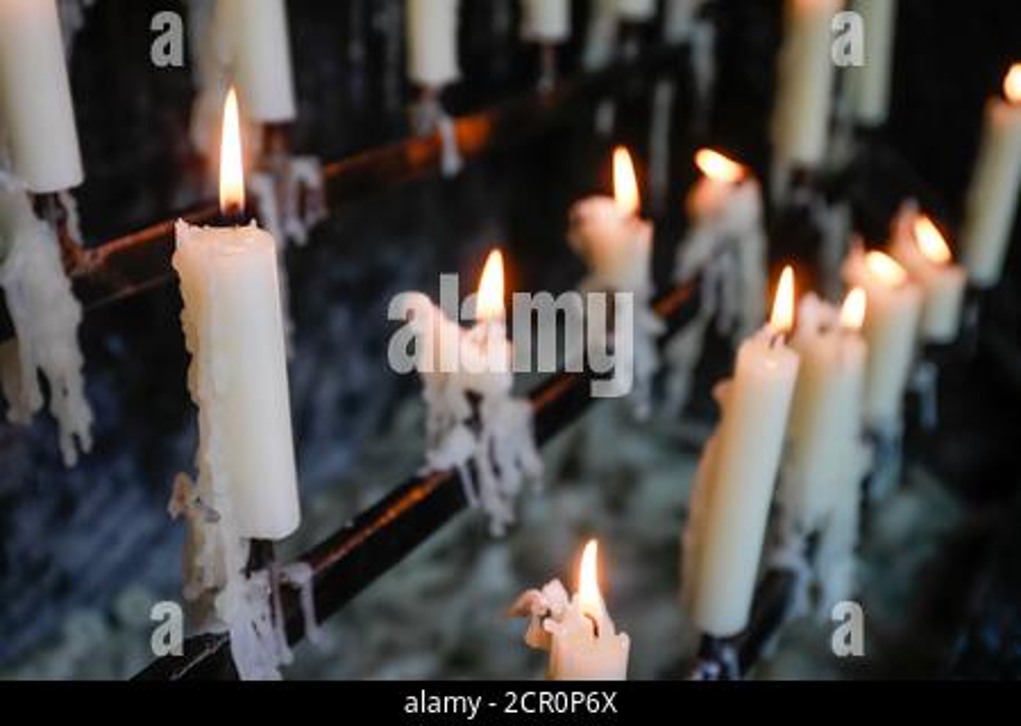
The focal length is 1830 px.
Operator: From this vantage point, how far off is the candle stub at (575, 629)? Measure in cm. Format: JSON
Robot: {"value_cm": 45.7}
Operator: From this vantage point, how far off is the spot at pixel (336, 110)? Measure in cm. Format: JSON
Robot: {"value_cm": 74.9}
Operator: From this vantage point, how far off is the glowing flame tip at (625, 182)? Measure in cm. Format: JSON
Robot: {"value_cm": 60.4}
